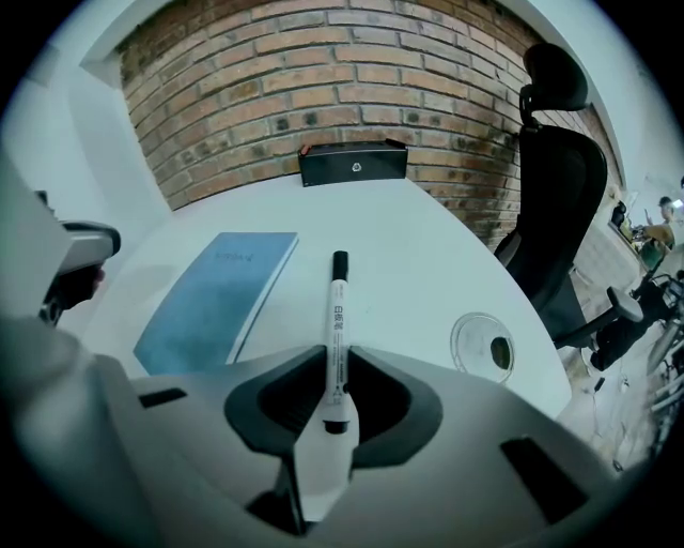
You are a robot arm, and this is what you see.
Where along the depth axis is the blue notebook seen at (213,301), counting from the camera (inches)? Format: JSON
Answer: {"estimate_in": 5.8}
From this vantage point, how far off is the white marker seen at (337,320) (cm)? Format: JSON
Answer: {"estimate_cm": 12.7}
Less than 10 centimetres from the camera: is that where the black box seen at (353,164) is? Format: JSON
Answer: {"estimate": false}
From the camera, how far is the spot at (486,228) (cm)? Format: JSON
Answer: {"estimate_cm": 65.8}
